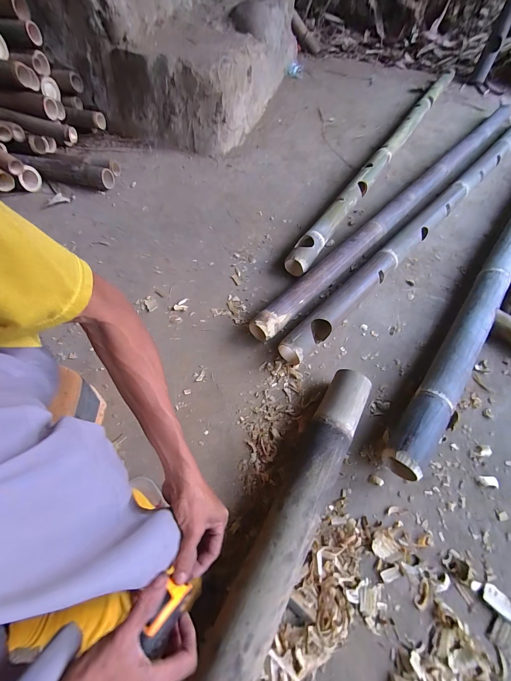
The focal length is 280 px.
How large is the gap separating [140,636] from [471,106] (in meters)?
1.786

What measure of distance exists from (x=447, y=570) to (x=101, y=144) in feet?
4.952

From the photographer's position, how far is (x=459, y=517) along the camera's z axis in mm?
457

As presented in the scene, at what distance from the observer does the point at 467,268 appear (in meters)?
0.722

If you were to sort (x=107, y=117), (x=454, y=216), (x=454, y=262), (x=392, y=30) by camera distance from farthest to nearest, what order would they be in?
(x=392, y=30)
(x=107, y=117)
(x=454, y=216)
(x=454, y=262)

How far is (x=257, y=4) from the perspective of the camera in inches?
36.09

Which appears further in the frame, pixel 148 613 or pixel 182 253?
pixel 182 253

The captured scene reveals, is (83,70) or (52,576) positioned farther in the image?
(83,70)

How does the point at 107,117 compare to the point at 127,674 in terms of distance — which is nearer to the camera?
the point at 127,674

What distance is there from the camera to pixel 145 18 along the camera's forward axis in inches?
36.73

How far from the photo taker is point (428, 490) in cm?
47.7

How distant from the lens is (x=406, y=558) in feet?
1.404

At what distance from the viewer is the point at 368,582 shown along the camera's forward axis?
1.355ft

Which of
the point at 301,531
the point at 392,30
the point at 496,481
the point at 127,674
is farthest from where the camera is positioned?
the point at 392,30

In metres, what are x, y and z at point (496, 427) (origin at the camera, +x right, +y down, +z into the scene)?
(0.451, 0.163, 0.520)

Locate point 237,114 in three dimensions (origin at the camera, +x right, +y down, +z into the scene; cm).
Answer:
(-6.3, -78.4, 96.3)

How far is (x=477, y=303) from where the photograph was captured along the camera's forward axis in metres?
0.591

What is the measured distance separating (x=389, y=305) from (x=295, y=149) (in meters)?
0.735

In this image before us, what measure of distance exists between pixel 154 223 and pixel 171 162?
0.347m

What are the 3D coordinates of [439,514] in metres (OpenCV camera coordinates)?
(0.304, 0.288, 0.460)

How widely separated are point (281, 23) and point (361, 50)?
0.461 meters

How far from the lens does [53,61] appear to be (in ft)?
3.109

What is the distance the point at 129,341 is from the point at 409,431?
1.460 feet
